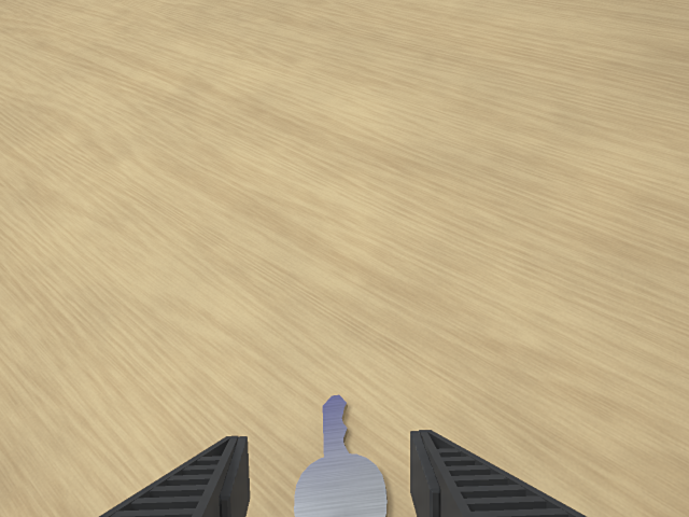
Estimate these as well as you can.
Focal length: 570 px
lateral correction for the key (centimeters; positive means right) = 0.3
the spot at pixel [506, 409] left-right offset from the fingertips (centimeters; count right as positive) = 5.1
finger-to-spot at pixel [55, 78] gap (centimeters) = 34.4
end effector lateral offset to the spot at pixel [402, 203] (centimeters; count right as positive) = 3.1
